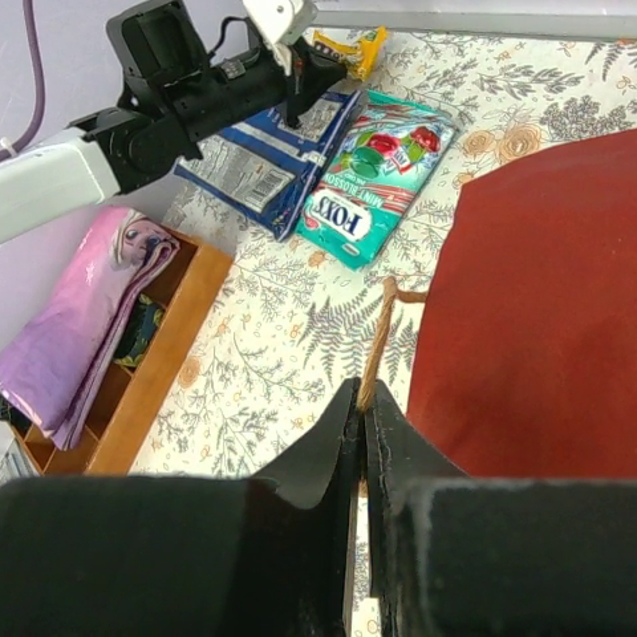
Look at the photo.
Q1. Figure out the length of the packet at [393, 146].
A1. 17.4 cm.

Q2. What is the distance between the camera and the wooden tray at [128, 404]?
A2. 59.2 cm.

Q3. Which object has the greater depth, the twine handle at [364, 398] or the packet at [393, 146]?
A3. The packet.

